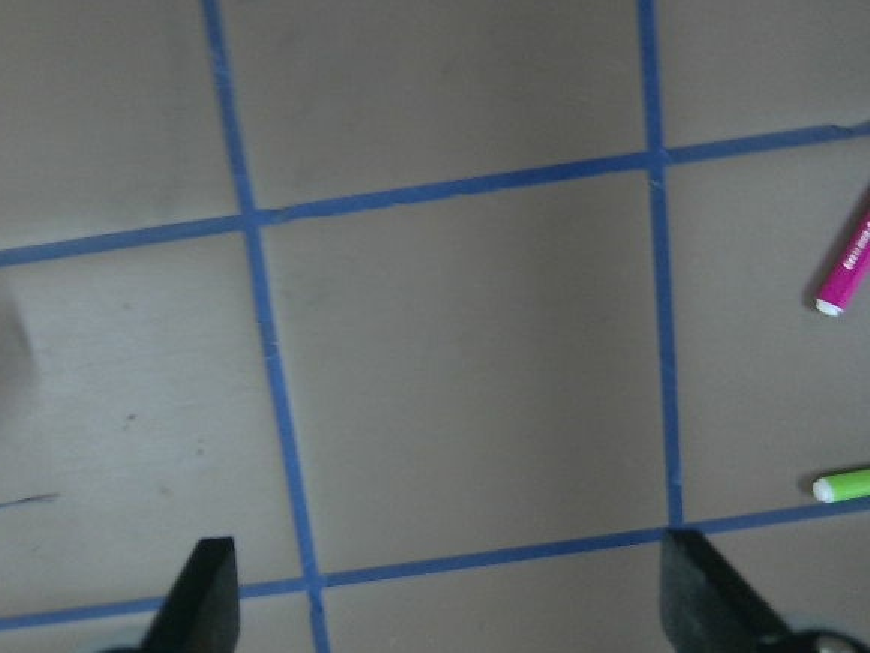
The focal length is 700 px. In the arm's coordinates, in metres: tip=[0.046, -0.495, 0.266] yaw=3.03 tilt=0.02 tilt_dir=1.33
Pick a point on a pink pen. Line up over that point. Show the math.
Pink pen: pixel (842, 284)
Going straight down, the gripper lands at: (415, 335)
Error right in the picture ≈ 0.256 m
Error up in the picture ≈ 0.026 m
Picture right, in the arm's axes = (cos(yaw), sin(yaw)) = (cos(3.03), sin(3.03)) = (-0.994, 0.111)
Picture up, in the arm's axes = (-sin(yaw), cos(yaw)) = (-0.111, -0.994)
Move = error right × picture right + error up × picture up = 0.256 × (-0.994, 0.111) + 0.026 × (-0.111, -0.994) = (-0.257, 0.003) m
New position = tip + move = (0.046, -0.495) + (-0.257, 0.003) = (-0.211, -0.492) m
Length of the move = √((-0.257)² + 0.003²) = 0.257 m
Lined up to begin with (within 0.02 m)? 0.257 ≥ 0.02, so no
